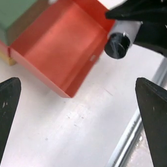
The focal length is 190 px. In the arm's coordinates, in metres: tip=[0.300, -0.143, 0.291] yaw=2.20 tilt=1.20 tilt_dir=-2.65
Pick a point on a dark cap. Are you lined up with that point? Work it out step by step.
Dark cap: at (117, 46)
Where the gripper would land if lowered vertically: (39, 105)
Offset right in the image ≈ 0.070 m
Offset up in the image ≈ 0.058 m
Image right, in the arm's axes = (cos(yaw), sin(yaw)) = (cos(2.20), sin(2.20)) = (-0.589, 0.808)
Image up, in the arm's axes = (-sin(yaw), cos(yaw)) = (-0.808, -0.589)
Move = offset right * image right + offset up * image up = 0.070 * (-0.589, 0.808) + 0.058 * (-0.808, -0.589) = (-0.088, 0.022) m
Target = tip + move = (0.300, -0.143) + (-0.088, 0.022) = (0.212, -0.121) m
Distance to move = sqrt((-0.088)^2 + 0.022^2) = 0.091 m
Lined up (within 0.02 m)? 0.091 >= 0.02, so no
